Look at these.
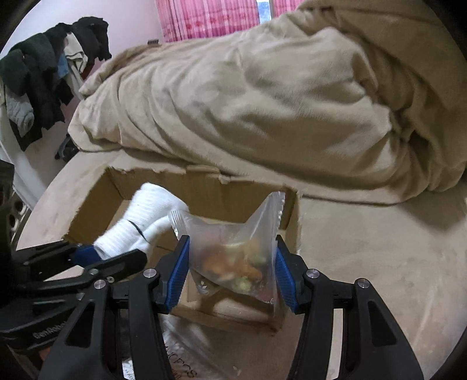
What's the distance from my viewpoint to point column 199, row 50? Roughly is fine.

13 inches

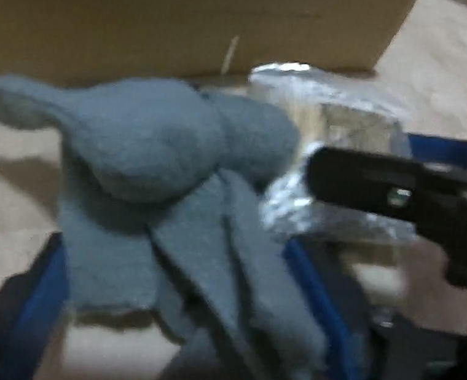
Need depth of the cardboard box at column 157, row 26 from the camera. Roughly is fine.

6 inches

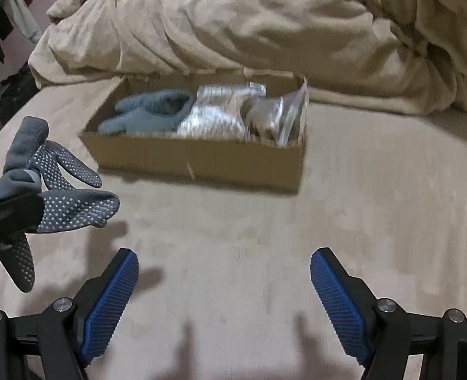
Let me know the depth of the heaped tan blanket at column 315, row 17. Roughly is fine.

11 inches

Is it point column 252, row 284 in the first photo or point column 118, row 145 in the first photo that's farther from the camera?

point column 118, row 145 in the first photo

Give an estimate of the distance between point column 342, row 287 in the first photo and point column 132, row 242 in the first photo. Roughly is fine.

6 inches

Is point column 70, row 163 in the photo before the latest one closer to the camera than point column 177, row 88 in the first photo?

yes

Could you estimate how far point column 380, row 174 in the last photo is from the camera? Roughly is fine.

11 inches

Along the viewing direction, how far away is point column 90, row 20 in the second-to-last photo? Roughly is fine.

5 inches

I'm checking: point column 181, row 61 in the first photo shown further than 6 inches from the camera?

yes

